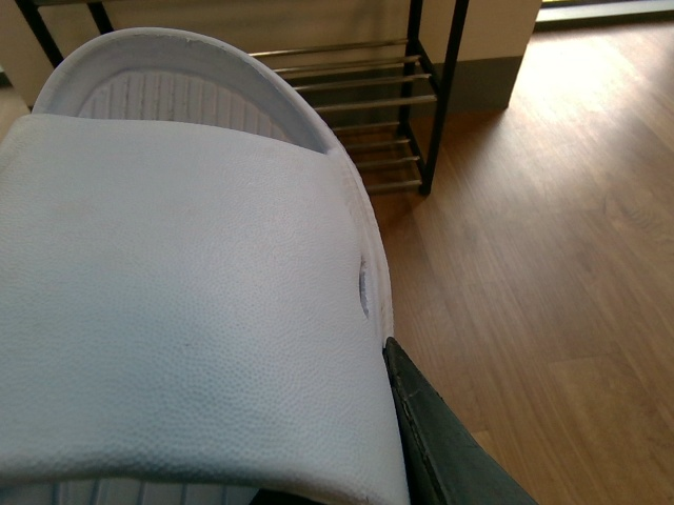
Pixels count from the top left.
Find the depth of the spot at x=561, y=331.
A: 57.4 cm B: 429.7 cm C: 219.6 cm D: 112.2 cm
A
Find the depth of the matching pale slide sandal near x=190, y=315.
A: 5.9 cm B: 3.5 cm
A
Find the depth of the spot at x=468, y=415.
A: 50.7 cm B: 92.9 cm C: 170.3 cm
A
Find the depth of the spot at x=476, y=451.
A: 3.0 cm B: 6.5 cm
B
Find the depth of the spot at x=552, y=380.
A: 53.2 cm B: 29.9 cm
A
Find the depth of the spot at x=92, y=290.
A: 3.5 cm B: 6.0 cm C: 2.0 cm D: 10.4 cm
B
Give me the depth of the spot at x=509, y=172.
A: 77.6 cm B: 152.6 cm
A
